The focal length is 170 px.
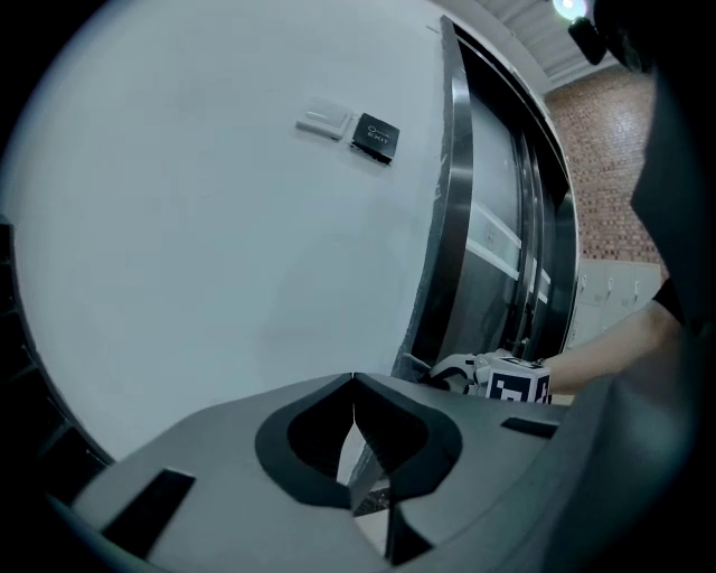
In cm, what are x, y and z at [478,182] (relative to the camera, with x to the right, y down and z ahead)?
(55.3, -46.4, 62.9)

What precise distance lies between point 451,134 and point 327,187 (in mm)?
327

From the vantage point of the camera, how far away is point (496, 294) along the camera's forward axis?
732 mm

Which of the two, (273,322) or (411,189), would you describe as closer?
(273,322)

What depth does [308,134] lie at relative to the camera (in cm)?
23.7

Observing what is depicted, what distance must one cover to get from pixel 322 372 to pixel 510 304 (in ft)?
3.52

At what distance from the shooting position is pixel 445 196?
291 mm

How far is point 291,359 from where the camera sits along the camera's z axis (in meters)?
0.26

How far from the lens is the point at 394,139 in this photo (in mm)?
276

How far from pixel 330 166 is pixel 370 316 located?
0.894ft

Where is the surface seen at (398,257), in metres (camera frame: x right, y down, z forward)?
(0.072, -0.045, 0.306)

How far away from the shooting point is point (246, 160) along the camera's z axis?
0.691 feet

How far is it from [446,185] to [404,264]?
0.619 ft

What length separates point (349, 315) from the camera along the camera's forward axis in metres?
0.28

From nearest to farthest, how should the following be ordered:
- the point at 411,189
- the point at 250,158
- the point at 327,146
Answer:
the point at 250,158, the point at 327,146, the point at 411,189

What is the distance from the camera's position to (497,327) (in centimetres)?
77.3

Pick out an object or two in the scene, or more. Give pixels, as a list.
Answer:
- switch (326, 118)
- wall (201, 246)

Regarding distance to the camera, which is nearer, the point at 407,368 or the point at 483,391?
the point at 483,391
